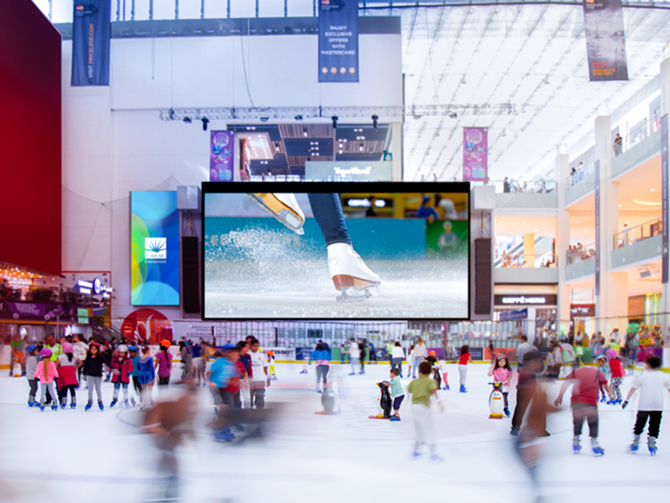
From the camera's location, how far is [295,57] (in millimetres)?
30642

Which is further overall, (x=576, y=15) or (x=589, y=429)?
(x=576, y=15)

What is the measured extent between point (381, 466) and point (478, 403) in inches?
286

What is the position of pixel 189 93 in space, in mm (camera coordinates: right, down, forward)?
(-7318, -7921, 31160)

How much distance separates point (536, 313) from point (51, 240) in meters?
23.7

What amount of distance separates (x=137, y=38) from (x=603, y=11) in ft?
79.0

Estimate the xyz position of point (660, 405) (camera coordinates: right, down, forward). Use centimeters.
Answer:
(416, 197, 792)

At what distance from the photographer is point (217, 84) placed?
3088 centimetres

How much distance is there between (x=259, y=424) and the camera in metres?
7.29

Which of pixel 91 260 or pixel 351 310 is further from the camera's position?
pixel 91 260

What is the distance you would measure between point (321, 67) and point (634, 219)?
82.2 feet

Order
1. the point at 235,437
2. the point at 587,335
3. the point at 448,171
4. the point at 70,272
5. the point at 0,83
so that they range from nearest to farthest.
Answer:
the point at 235,437 → the point at 0,83 → the point at 587,335 → the point at 70,272 → the point at 448,171

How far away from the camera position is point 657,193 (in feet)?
98.4

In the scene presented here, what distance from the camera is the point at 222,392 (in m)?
7.50

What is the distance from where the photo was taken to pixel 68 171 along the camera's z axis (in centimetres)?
3209

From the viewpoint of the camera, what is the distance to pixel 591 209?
34.2 meters

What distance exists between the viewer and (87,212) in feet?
102

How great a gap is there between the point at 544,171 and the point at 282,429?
44.1 metres

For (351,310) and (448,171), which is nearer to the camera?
(351,310)

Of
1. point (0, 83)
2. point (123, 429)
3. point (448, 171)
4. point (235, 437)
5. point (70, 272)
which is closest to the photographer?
point (235, 437)

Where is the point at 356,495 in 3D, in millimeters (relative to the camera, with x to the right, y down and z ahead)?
(215, 2490, 6364)

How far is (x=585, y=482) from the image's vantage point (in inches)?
272

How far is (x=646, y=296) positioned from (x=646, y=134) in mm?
20219
